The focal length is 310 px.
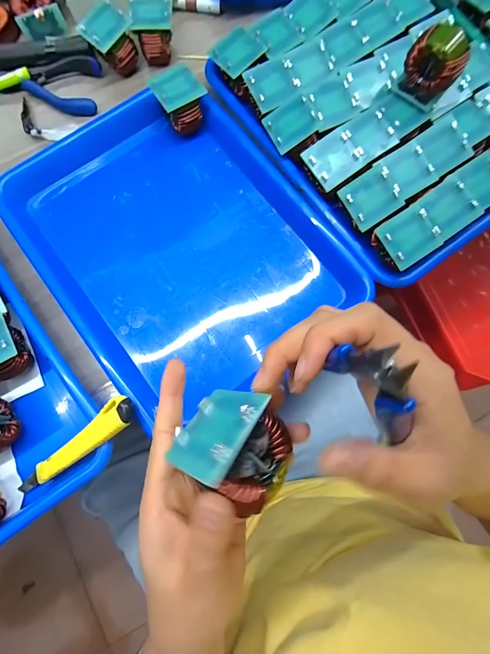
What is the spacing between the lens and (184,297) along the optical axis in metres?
0.318

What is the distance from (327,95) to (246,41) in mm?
105

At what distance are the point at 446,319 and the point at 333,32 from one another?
467 millimetres

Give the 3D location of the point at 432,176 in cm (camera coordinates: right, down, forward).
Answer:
(17.8, -14.3, 29.4)

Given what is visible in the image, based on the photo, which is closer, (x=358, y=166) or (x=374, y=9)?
(x=358, y=166)

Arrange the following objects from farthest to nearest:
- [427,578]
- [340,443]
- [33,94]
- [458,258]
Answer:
[458,258] → [33,94] → [427,578] → [340,443]

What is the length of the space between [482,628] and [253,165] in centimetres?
39.1

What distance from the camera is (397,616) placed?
0.179 meters

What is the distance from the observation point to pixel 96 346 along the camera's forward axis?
0.284 metres

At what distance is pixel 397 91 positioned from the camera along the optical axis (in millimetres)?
313

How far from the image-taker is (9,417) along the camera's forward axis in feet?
0.934

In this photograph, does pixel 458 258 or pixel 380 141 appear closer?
pixel 380 141

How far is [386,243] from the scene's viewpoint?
27.9cm

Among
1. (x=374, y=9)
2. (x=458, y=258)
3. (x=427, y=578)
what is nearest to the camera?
(x=427, y=578)

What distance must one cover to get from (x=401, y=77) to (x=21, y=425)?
1.653 ft

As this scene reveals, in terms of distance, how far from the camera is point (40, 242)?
1.010ft

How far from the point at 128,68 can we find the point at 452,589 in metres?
0.568

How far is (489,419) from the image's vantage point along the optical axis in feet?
3.842

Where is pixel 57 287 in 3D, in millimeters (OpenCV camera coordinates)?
(-178, -37, 295)

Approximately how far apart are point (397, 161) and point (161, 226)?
0.800 feet

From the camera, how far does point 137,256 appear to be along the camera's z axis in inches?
12.91

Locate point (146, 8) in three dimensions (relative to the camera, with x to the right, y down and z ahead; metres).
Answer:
(-0.107, -0.348, 0.339)

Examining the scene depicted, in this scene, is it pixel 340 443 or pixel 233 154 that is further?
pixel 233 154
